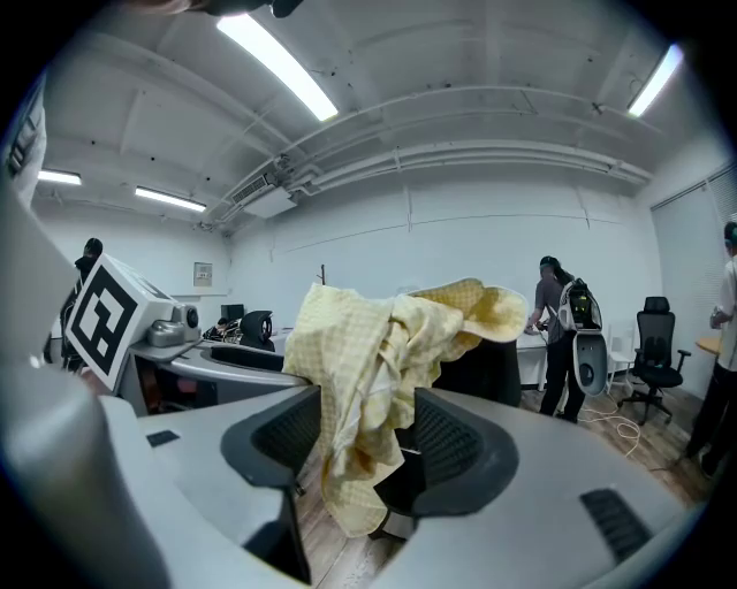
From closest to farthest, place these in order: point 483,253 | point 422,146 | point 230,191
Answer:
point 422,146
point 483,253
point 230,191

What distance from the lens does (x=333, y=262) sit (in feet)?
8.193

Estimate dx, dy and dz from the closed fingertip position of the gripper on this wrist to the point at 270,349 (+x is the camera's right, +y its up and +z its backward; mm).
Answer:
(-459, -190, -628)

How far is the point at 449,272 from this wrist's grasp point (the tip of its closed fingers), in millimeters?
2081

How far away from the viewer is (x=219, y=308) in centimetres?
330.9

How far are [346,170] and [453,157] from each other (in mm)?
1217

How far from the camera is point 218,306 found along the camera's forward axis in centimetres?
328.5

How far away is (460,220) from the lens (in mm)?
1872

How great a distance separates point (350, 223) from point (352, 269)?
0.691 metres

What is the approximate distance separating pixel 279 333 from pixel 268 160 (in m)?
2.305

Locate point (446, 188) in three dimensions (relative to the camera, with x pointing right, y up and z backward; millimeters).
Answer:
(990, 1414, -1921)

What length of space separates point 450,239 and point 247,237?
4.086 metres

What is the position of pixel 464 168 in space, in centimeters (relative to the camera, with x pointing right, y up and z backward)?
(126.0, 171.0, -182.2)

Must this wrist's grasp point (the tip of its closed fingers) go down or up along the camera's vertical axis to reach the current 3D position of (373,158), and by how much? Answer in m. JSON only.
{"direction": "up", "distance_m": 1.580}

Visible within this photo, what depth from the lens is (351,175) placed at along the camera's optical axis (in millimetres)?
1883

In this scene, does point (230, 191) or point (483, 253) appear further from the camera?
point (230, 191)

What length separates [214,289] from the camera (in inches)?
127.02

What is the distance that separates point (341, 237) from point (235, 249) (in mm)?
3070

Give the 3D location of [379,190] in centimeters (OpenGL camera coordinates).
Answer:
(14.3, 153.3, -225.3)

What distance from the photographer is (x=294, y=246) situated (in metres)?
2.793

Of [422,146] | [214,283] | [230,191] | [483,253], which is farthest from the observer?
[214,283]

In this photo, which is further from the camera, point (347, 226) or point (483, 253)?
point (347, 226)

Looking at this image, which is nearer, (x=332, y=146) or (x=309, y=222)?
(x=332, y=146)

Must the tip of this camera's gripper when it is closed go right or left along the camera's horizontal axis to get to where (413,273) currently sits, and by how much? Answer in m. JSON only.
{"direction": "right", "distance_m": 0.553}

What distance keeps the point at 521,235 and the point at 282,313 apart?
12.092 ft

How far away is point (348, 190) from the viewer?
2432mm

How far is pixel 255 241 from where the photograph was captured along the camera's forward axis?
323.5cm
